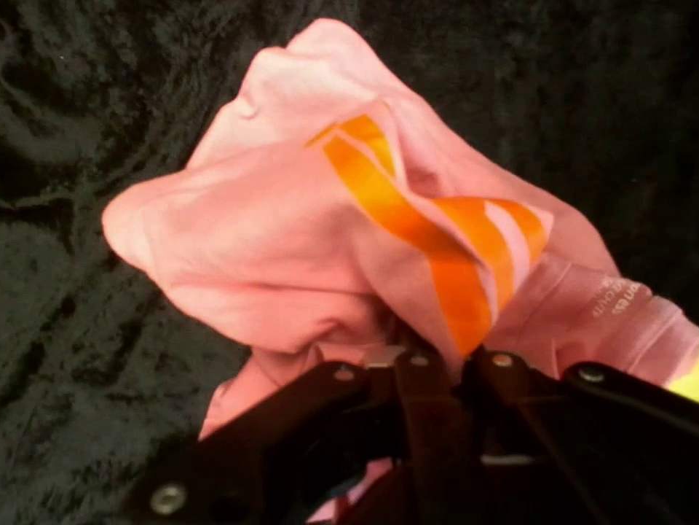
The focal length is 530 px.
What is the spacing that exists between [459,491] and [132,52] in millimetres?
262

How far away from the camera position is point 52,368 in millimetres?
279

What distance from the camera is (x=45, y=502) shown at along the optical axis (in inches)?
11.26

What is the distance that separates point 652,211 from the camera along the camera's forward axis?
0.268 meters

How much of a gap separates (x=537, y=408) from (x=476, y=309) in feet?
0.120

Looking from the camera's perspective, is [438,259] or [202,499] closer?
[202,499]

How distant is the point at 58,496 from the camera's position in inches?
11.24

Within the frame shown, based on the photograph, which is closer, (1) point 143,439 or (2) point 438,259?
(2) point 438,259

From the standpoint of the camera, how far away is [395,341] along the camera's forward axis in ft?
0.500

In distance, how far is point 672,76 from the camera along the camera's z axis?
26.3cm

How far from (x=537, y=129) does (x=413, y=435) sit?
0.697ft

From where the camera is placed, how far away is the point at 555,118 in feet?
0.868

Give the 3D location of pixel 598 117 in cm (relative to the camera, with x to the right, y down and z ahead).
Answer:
(12.1, -7.1, 26.4)

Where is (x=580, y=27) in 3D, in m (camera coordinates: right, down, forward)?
(0.111, -0.113, 0.261)

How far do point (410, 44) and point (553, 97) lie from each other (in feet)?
0.244

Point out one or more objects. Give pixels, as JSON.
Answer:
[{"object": "pink cloth", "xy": [273, 240]}]

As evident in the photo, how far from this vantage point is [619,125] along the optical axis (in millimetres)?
265

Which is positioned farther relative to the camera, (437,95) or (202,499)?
(437,95)
